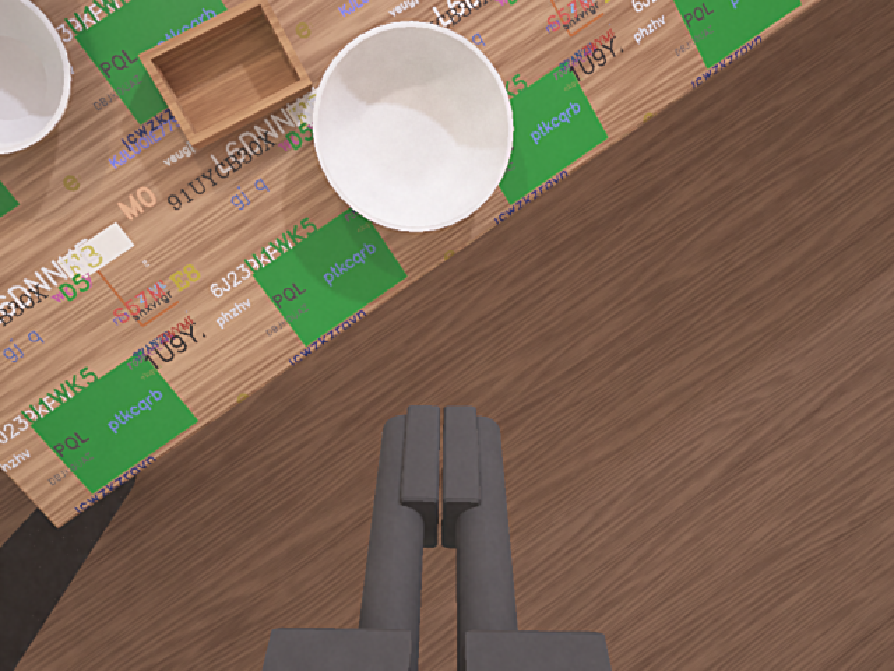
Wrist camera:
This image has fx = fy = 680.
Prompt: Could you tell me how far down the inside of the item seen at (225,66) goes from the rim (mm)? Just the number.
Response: 22

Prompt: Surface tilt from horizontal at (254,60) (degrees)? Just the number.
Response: 0

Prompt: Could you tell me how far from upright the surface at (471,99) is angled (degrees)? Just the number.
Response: 48

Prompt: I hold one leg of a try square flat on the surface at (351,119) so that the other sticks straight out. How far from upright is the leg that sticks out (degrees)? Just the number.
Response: 32

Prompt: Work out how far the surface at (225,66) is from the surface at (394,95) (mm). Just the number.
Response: 107

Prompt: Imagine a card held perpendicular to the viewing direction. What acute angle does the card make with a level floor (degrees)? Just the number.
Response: 15

